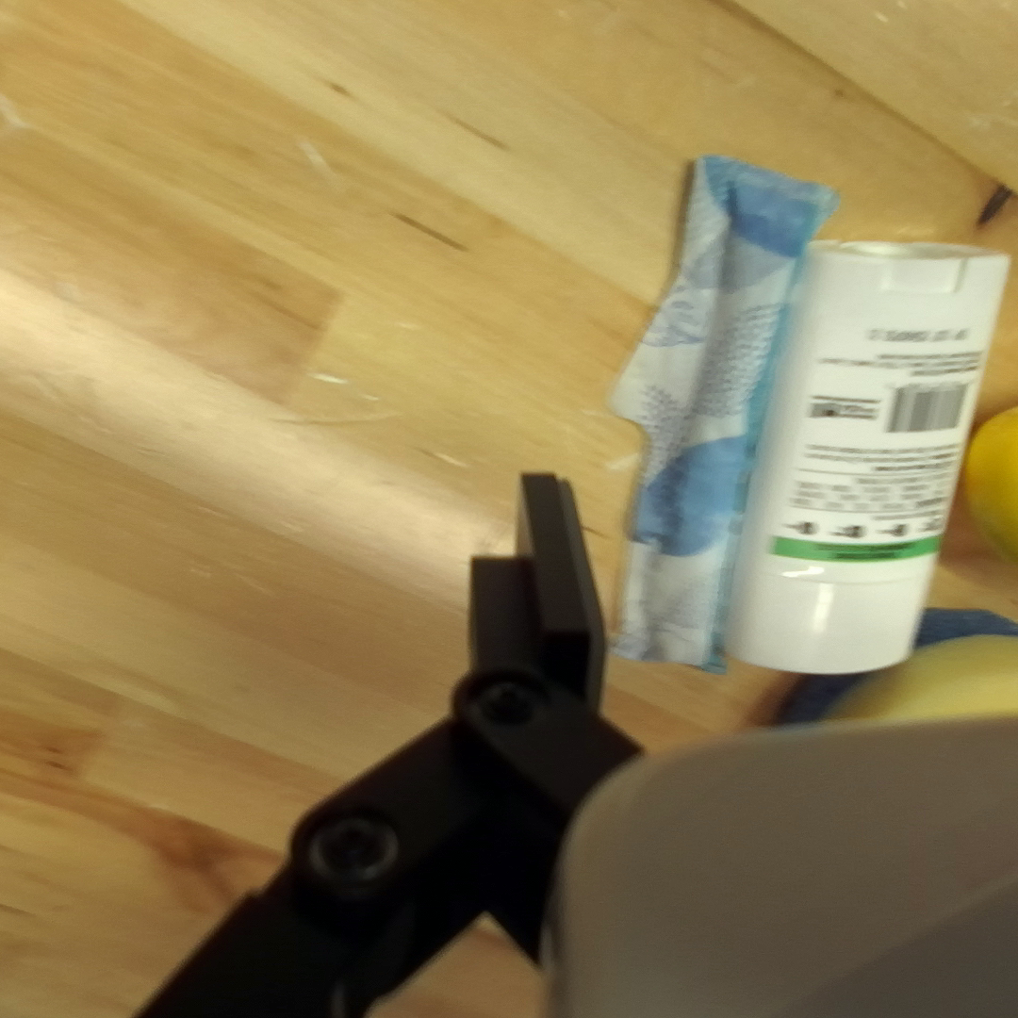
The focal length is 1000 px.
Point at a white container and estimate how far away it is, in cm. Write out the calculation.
Location: (867, 425)
Opposite edges: (807, 672), (910, 243)
Apparent span = √((910 - 807)² + (672 - 243)²) = 441 px
True span ≈ 11.5 cm
Distance from the camera = focal length · true span / apparent span = 1000 · 11.5 / 441 = 26.1 cm
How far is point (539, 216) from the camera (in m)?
0.26
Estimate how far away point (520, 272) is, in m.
0.26
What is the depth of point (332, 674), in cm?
30.7
